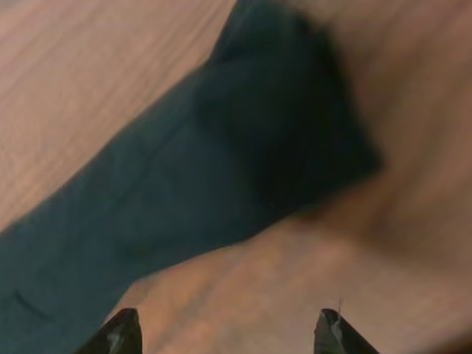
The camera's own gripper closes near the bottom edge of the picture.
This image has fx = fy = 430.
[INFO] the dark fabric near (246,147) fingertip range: 10.7 centimetres
